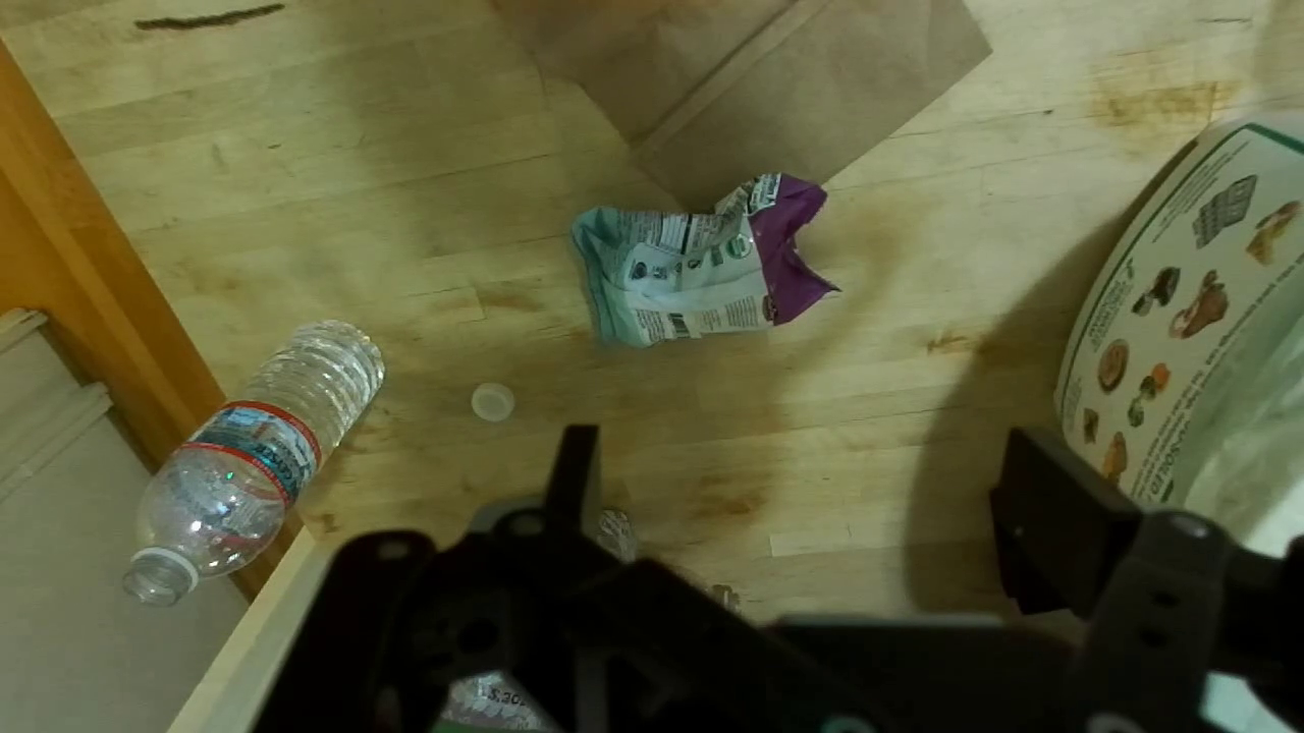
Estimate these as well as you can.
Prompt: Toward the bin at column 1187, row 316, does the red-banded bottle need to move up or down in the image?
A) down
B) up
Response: B

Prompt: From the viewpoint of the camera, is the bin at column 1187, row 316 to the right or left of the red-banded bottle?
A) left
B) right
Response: B

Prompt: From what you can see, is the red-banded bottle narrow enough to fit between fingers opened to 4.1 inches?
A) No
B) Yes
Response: B

